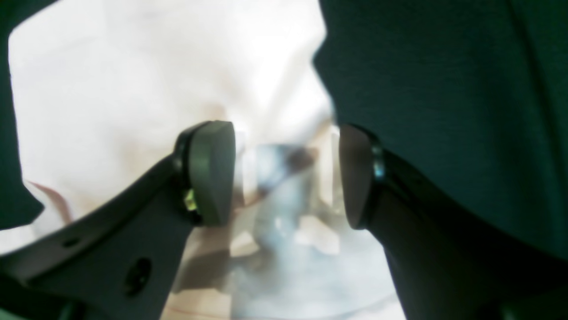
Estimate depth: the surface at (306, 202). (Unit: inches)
Approx. 5.9 inches
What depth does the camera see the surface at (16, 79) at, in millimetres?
Approx. 137 millimetres
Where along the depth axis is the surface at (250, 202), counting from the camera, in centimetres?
Approx. 14.8 centimetres
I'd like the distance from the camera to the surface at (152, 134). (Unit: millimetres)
Approx. 143 millimetres
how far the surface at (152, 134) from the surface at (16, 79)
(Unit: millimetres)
Approx. 84 millimetres
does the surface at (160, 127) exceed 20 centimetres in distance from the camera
No
